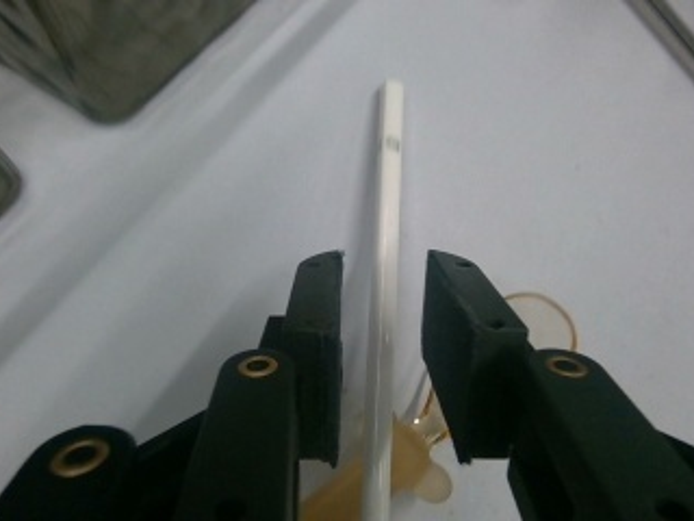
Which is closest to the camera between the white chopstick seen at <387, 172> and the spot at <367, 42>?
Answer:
The nearer to the camera, of the white chopstick seen at <387, 172> and the spot at <367, 42>, is the white chopstick seen at <387, 172>.
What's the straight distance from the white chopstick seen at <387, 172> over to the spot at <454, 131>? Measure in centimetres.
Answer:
Straight-line distance, the white chopstick seen at <387, 172> to the spot at <454, 131>: 3.5 centimetres.
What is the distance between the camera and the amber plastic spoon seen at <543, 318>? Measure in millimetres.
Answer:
The depth of the amber plastic spoon seen at <543, 318> is 146 millimetres.
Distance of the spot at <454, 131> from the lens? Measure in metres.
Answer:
The camera is separated from the spot at <454, 131> by 0.170 metres.
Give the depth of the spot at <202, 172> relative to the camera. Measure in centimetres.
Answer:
The spot at <202, 172> is at a depth of 14.9 centimetres.
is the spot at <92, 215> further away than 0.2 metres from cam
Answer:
No
